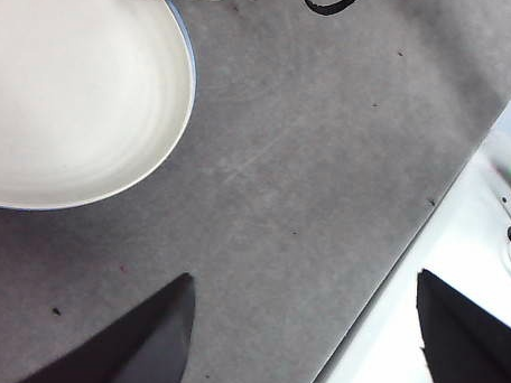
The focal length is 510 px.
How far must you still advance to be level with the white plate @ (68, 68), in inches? I'd say 8.4 inches.
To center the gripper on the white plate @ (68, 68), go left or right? For the white plate @ (68, 68), it's left.
